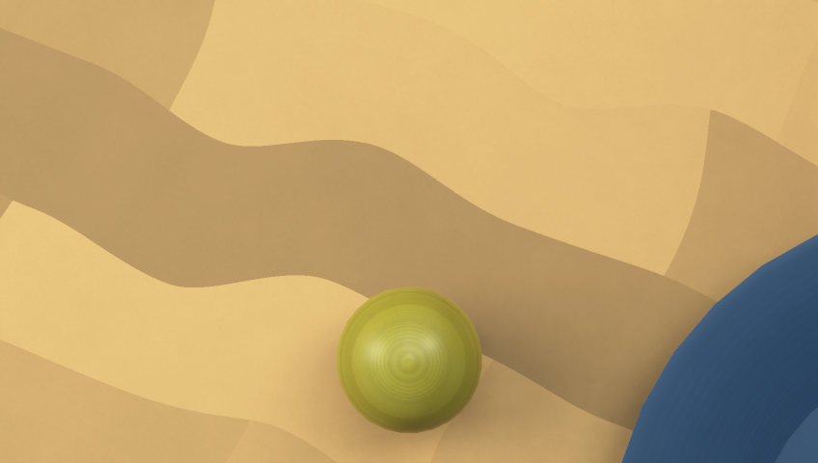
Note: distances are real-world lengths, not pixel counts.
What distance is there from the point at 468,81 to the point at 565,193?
0.039m

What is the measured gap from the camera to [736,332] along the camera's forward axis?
33.0 centimetres

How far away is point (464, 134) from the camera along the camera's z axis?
0.348m

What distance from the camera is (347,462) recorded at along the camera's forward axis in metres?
0.343

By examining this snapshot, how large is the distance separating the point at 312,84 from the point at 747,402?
13.9 cm

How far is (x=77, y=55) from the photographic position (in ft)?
1.151

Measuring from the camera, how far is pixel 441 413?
31.5 centimetres

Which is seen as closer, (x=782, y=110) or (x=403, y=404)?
(x=403, y=404)

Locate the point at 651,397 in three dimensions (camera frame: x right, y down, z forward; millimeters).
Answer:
(60, 41, 327)

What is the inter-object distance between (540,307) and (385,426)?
5.5cm

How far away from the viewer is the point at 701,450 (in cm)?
33.1

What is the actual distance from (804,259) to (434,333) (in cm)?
9.6

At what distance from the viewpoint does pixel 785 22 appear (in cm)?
34.9

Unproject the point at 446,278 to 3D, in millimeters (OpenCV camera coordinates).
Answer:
(10, 12, 346)

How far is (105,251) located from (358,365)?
8.0 cm

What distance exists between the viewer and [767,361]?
332 mm

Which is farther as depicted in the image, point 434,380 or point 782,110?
point 782,110

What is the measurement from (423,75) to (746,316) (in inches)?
4.08

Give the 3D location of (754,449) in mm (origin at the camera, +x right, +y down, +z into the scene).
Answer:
(88, 55, 335)

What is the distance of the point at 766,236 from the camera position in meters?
0.346
